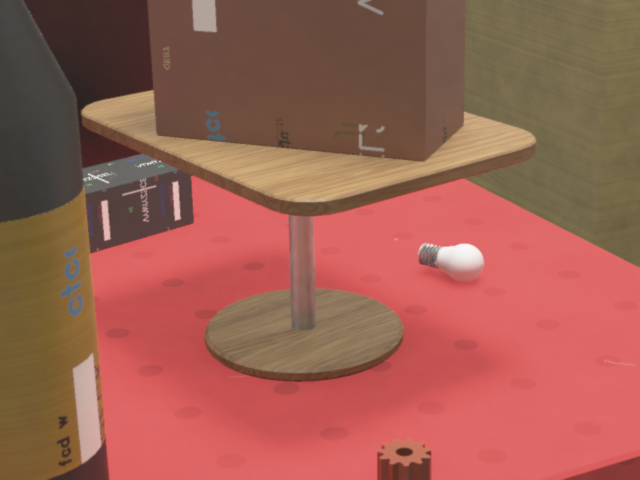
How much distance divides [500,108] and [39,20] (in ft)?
6.118

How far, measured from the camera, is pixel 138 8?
3.152 feet

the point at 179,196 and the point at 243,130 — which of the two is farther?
the point at 179,196

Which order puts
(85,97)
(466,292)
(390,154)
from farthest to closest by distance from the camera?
(85,97)
(466,292)
(390,154)

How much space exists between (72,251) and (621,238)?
2.112 metres

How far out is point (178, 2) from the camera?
2.200 feet

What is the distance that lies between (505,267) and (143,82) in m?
0.304

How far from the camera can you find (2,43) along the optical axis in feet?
1.644

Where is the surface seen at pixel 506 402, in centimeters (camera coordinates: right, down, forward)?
(9.3, 8.1, 68.8)

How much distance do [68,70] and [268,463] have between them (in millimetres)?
424

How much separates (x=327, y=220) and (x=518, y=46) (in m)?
1.761

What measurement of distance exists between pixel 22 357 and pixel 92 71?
474 millimetres

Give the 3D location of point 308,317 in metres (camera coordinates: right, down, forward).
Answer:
(-0.006, 0.042, 0.753)

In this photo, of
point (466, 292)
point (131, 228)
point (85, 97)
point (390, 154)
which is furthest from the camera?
point (85, 97)

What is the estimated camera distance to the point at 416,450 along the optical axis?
60.5 cm

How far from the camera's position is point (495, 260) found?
0.866 m

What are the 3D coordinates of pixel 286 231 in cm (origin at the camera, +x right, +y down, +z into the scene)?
(-2.2, -0.6, 92.3)

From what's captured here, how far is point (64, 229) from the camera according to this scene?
52.8cm

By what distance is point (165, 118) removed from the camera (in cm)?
69.6

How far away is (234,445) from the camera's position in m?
0.654

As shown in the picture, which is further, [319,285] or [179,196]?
[179,196]

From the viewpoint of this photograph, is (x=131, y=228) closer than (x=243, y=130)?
No

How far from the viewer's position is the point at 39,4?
0.936m
